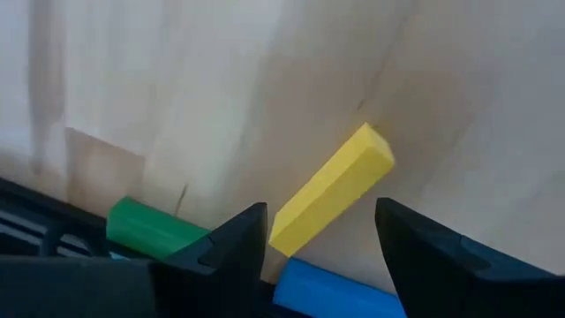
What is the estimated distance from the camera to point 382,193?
150 mm

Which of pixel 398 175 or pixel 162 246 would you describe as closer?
pixel 398 175

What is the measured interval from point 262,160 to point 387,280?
0.362ft

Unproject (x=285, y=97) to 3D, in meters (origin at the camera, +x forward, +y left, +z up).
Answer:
(0.133, 0.000, 0.030)

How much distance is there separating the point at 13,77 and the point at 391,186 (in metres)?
0.21

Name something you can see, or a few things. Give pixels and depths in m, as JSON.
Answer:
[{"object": "yellow bar", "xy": [333, 187], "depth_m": 0.115}]

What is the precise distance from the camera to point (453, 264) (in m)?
0.06

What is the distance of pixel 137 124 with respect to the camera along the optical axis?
0.499 ft

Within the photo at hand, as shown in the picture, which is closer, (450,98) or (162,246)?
(450,98)

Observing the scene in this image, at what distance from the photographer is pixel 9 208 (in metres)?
0.17

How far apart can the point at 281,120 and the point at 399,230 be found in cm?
7.7

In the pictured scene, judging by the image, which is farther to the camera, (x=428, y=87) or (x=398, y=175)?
(x=398, y=175)

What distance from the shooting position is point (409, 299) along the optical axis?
8.0 cm

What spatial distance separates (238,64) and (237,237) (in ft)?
0.28

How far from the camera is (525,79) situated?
0.12m

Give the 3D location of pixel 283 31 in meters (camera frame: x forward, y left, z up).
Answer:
(0.120, 0.001, 0.055)

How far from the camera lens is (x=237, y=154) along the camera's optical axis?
15.1 cm

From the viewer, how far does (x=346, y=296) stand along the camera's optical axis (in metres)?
0.17
